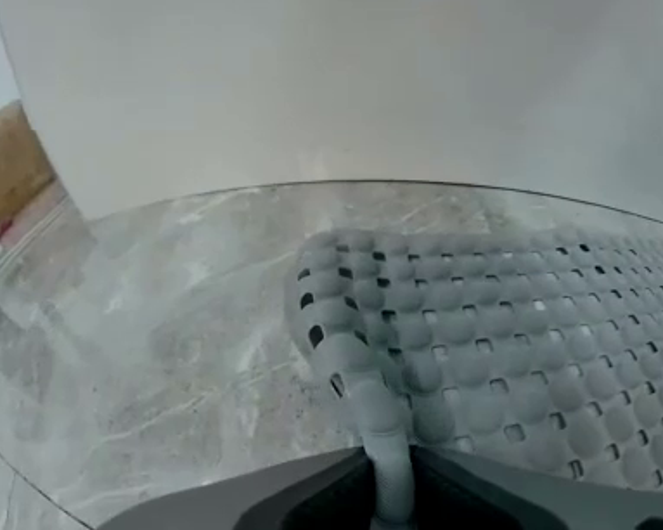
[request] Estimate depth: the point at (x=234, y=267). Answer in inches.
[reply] I'd say 8.8 in.
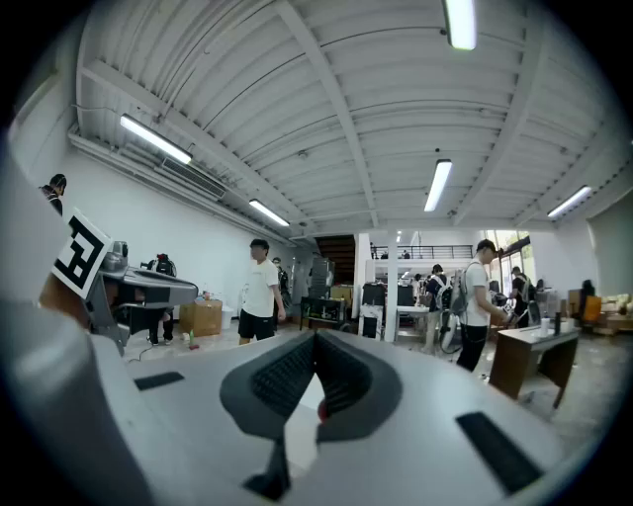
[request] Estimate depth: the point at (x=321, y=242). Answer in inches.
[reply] I'd say 175.3 in.
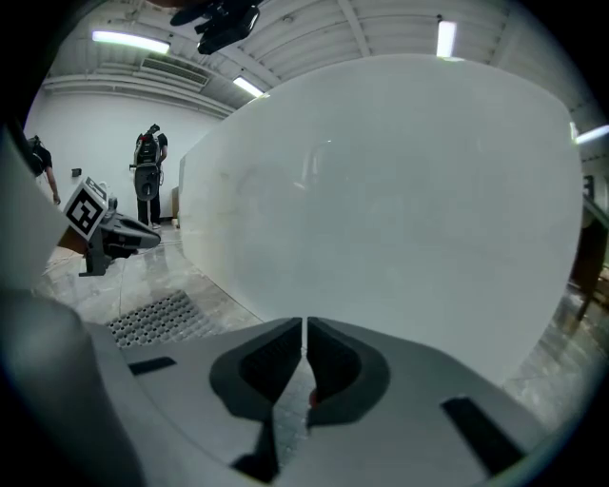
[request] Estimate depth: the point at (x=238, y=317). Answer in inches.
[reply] I'd say 14.0 in.
